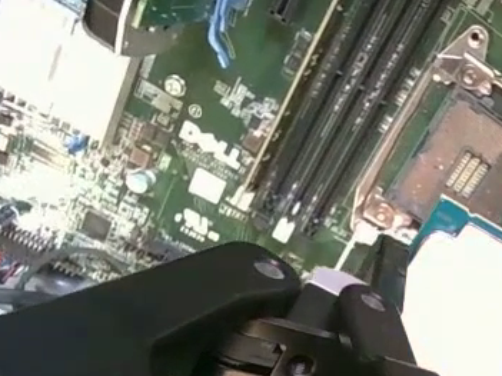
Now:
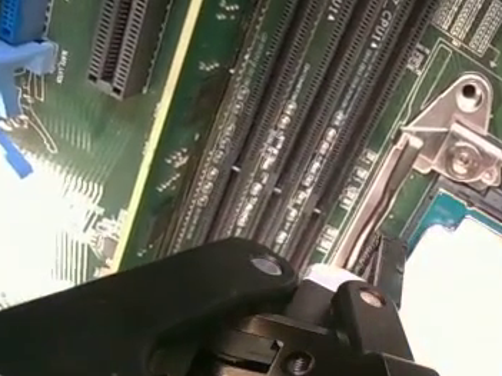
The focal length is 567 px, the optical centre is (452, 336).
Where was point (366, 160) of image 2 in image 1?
[413, 74]
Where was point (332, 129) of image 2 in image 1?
[395, 53]
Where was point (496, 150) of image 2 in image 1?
[489, 71]
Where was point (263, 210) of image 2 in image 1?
[351, 101]
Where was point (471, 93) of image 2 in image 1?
[476, 37]
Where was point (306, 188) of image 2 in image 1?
[377, 89]
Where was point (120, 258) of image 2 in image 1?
[283, 110]
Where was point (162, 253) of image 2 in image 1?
[288, 124]
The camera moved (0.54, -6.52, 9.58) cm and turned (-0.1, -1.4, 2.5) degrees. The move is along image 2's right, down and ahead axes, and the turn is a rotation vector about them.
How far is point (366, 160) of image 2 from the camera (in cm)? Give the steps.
Same point in image 1: (413, 74)
Lens distortion: small
Without the rotation = (413, 74) rotated by (0.1, 1.4, -2.5) degrees = (415, 75)
Disparity in y = 75 − 160 = -85 px
Pixels from centre = 75 − 336 = -261 px
Depth = (focal length × move down − pixels from centre × move ahead) ÷ disparity = (567 × (-6.52) − (-261) × 9.58) ÷ (-85) = (-3696.84 − (-2500.38)) ÷ (-85) = -1196.46 ÷ (-85) = 14.1 cm
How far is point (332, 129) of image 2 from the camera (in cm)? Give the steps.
Same point in image 1: (395, 53)
Lens distortion: small
Without the rotation = (395, 53) rotated by (0.1, 1.4, -2.5) degrees = (397, 55)
Disparity in y = 55 − 129 = -74 px
Pixels from centre = 55 − 336 = -281 px
Depth = (focal length × move down − pixels from centre × move ahead) ÷ disparity = (567 × (-6.52) − (-281) × 9.58) ÷ (-74) = (-3696.84 − (-2691.98)) ÷ (-74) = -1004.86 ÷ (-74) = 13.6 cm
